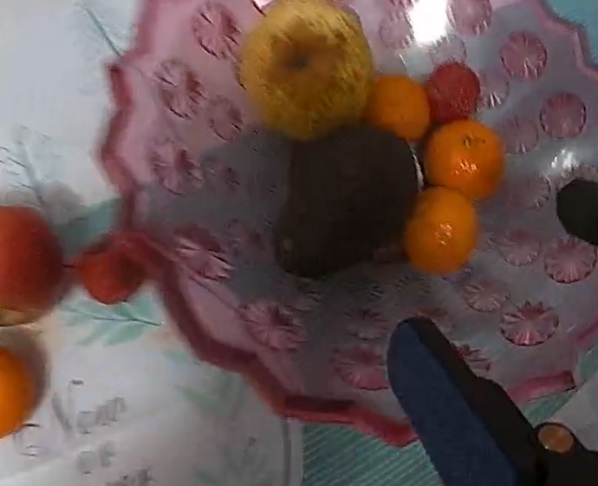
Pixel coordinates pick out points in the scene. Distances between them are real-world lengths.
Query: Tell me the distance between pixel (137, 87) and pixel (357, 450).
Result: 20.3 cm
Query: Camera-to-pixel (483, 29) range?
Result: 29.5 cm
Query: From where this photo was taken, how far away is pixel (335, 298)?
Result: 25.2 cm
Query: Taking pixel (137, 87) as the reference, how far behind it is pixel (9, 194) in depth?
Result: 3.9 cm
Query: Estimate the distance between the camera and pixel (532, 243).
Result: 26.7 cm
Query: How far off is pixel (243, 480) from whoever took this picture?
Result: 23.9 cm
Query: Give an estimate of the distance between pixel (483, 29) and pixel (243, 480).
Result: 28.0 cm
